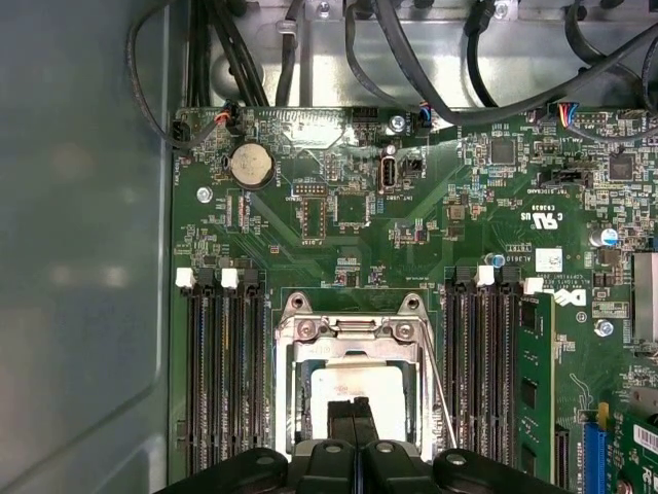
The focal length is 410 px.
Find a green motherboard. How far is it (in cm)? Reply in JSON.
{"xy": [515, 221], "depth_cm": 19.8}
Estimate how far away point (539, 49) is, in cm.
21.4
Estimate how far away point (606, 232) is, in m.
0.189
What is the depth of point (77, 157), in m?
0.130
